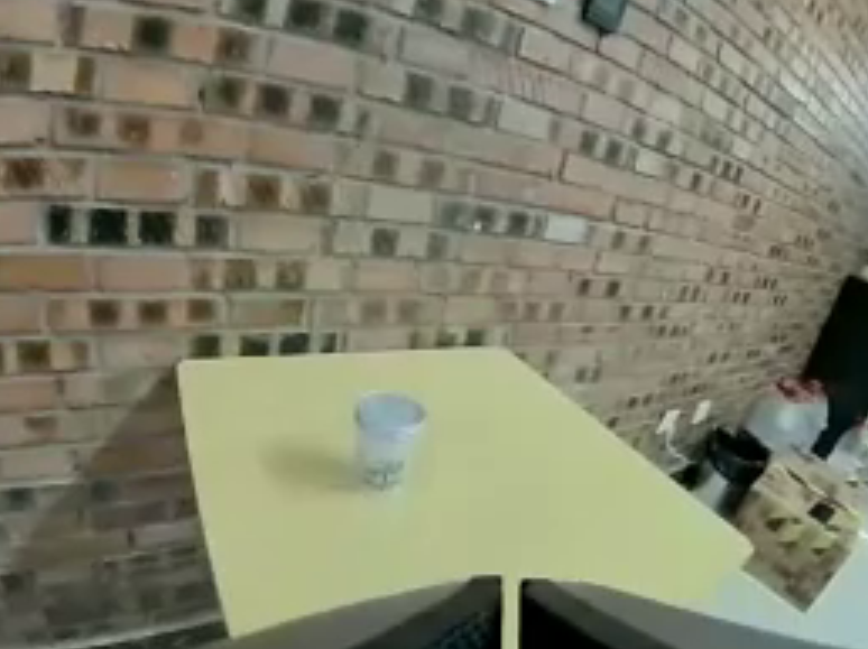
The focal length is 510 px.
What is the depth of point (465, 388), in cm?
83.3
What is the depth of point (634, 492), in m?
0.672
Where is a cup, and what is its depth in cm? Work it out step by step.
Location: (385, 408)
Endpoints: (391, 395), (391, 485)
Size in pixels = 485 − 395 = 90 px
Actual size ≈ 10.0 cm
Distance = focal length × actual size ÷ size in pixels = 510 × 10.0 ÷ 90 = 56.7 cm
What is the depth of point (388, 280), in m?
0.823
